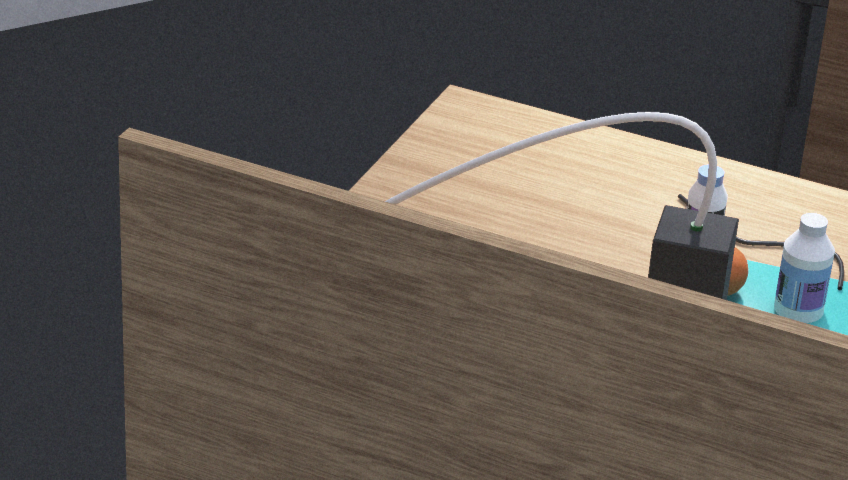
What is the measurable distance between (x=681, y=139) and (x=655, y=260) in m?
2.25

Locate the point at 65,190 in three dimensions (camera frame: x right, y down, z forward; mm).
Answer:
(-694, -96, 4362)

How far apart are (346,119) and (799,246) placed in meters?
2.24

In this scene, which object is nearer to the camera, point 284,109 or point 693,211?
point 693,211

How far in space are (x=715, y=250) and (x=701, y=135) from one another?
0.409 feet

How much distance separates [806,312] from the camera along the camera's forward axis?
2.53 metres

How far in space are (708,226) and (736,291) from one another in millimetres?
146

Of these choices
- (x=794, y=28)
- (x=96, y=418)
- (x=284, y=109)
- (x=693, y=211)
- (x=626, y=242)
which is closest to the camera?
(x=693, y=211)

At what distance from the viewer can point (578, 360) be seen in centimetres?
205.7

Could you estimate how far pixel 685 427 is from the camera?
2.04 m

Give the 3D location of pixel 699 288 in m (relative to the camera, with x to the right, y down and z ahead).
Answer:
(0.298, 0.052, 2.436)

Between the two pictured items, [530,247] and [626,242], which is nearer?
[530,247]

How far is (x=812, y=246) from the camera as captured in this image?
249.6cm

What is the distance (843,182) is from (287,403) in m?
2.27

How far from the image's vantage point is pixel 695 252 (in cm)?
241.3

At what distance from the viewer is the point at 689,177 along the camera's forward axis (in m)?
2.80

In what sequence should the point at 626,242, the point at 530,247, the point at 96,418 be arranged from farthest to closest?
the point at 96,418, the point at 626,242, the point at 530,247

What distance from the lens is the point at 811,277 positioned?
8.228 feet

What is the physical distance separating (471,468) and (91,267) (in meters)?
2.08

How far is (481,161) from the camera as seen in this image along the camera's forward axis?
8.097 ft

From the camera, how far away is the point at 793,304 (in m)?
2.53

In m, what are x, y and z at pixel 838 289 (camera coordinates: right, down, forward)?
(0.479, 0.057, 2.603)

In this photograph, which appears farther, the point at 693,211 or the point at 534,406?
the point at 693,211
